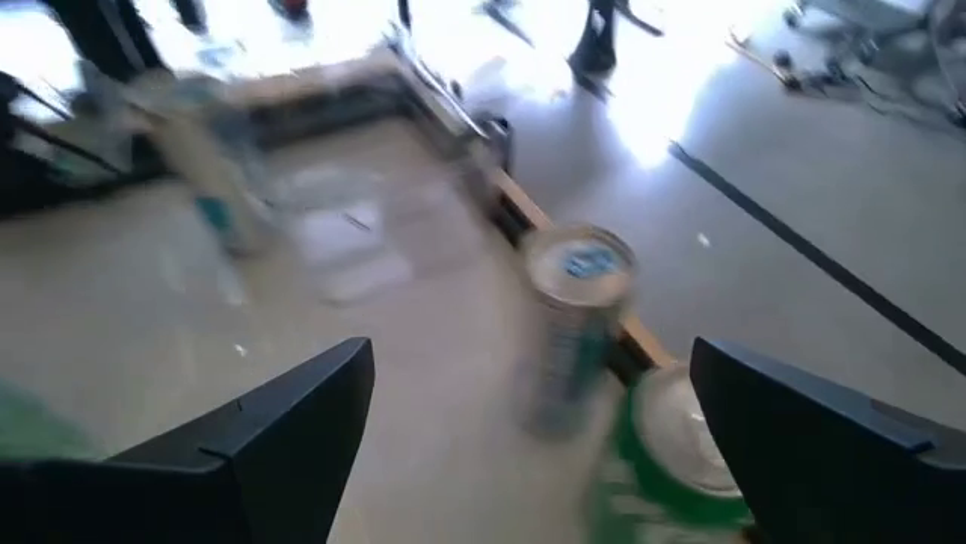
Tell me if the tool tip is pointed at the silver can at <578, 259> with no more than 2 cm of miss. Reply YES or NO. NO
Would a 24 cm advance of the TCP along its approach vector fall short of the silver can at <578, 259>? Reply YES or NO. NO
